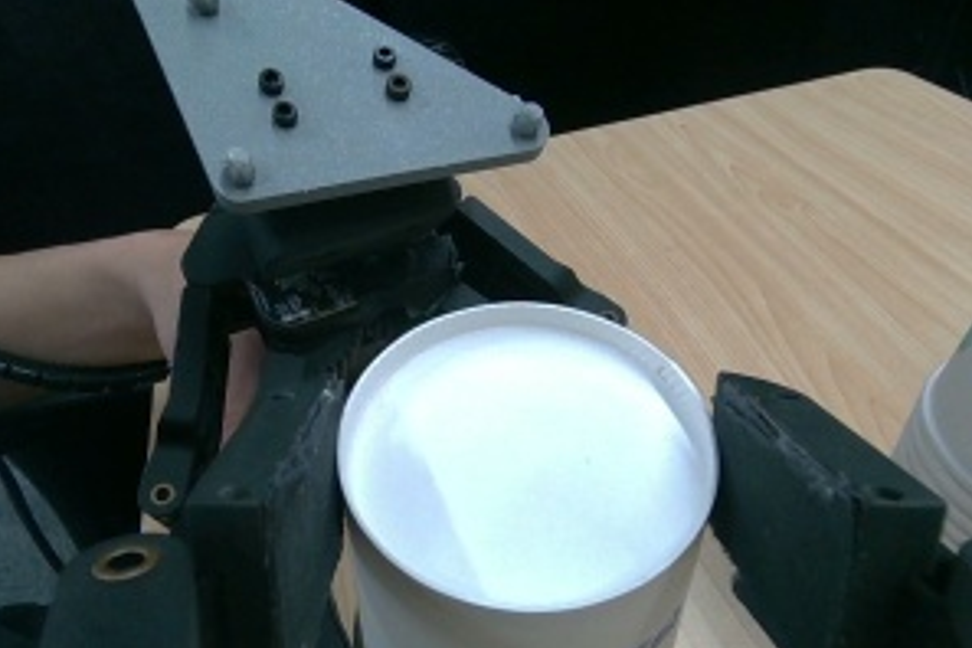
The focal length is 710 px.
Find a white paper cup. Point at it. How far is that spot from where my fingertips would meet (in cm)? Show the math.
Where the fingertips would meet: pixel (519, 427), depth ≈ 11.2 cm
White paper cup: pixel (528, 440), depth ≈ 9.5 cm
Ahead = object depth - fingertip depth = 9.5 - 11.2 = -1.7 cm
Right of the fingertips ≈ 0.0 cm
Down from the fingertips ≈ 0.1 cm
Distance = √(ahead² + right² + down²) = √((-1.7)² + 0.0² + 0.1²) = 1.7 cm
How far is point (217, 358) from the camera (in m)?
0.176
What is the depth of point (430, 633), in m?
0.086
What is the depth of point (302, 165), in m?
0.120
